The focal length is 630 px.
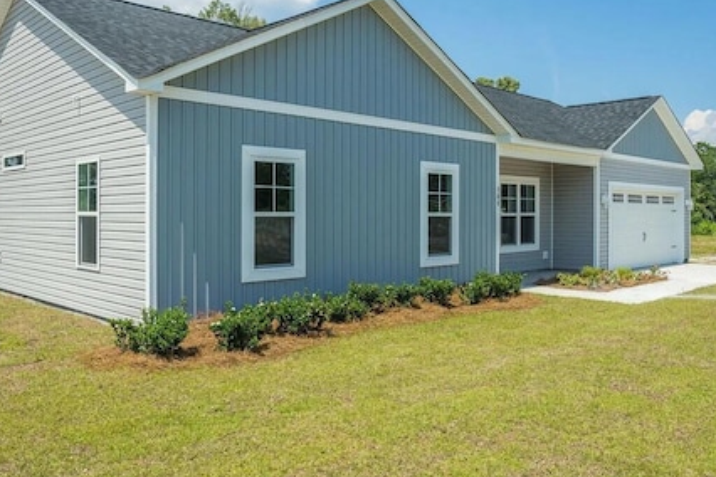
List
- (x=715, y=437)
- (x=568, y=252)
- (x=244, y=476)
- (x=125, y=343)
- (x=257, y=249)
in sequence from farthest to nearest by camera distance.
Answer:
1. (x=568, y=252)
2. (x=257, y=249)
3. (x=125, y=343)
4. (x=715, y=437)
5. (x=244, y=476)

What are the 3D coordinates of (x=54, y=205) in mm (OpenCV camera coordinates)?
(-4833, -528, 10027)

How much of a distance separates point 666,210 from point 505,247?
702 centimetres

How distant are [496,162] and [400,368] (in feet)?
25.0

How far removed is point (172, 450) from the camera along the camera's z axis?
415cm

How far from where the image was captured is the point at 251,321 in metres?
7.06

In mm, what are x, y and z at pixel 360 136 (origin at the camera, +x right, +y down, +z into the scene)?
(43, -1642, 10087)

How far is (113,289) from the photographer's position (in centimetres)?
866

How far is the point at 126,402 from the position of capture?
5.22 meters

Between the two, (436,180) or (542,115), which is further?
(542,115)

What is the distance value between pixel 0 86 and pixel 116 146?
5.35 meters

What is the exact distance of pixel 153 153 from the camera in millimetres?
7647

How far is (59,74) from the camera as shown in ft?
31.9

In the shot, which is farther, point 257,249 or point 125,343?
point 257,249

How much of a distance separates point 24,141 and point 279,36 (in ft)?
17.6

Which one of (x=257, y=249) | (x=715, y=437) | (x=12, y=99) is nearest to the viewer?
(x=715, y=437)

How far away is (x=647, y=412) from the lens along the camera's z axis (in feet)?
16.3

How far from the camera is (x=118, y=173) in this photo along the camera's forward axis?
8.37m

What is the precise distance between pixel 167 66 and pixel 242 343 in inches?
137

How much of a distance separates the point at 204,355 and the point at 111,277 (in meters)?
2.63

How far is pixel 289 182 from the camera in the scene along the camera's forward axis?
358 inches

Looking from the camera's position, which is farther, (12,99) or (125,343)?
(12,99)

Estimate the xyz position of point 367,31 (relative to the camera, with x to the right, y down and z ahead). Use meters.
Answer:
(0.15, -3.42, 10.25)
